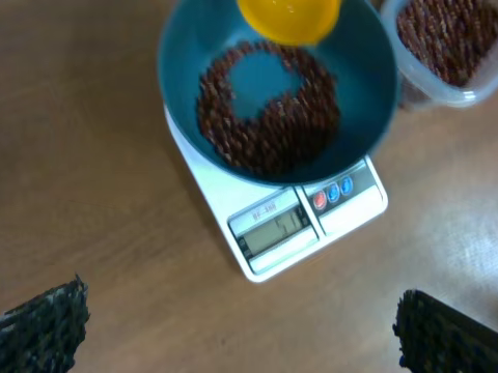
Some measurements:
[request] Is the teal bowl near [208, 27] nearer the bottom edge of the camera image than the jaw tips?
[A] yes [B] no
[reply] B
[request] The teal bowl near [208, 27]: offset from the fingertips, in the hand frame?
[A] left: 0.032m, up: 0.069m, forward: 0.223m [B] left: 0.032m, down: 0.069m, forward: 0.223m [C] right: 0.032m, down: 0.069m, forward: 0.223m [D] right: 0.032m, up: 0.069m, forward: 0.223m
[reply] A
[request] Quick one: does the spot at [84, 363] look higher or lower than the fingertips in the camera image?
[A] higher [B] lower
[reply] B
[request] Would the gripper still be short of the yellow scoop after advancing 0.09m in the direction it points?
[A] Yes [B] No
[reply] A
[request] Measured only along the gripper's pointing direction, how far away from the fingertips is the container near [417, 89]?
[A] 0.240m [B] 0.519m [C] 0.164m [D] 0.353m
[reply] A
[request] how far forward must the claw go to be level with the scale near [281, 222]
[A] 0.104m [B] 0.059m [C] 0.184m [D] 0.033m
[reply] C
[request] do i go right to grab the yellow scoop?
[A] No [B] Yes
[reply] B
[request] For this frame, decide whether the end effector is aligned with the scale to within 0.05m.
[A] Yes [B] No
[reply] B
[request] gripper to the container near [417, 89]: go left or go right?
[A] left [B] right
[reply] B
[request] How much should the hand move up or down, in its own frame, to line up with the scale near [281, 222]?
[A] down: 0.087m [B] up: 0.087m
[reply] A
